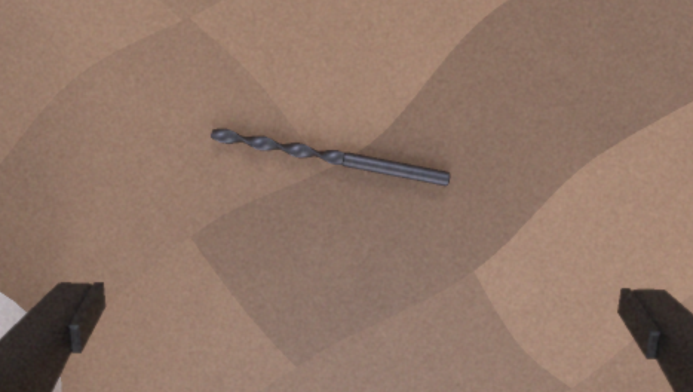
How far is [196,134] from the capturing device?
200 millimetres

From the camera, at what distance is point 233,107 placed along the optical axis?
0.647ft

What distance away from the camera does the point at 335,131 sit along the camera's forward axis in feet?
0.651

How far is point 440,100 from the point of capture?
0.639 ft

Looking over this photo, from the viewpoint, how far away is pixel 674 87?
0.630 ft

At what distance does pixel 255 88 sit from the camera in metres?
0.195

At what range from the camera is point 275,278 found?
0.698 feet

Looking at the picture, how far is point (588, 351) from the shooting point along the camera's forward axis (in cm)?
21.7

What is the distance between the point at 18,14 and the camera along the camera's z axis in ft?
0.626
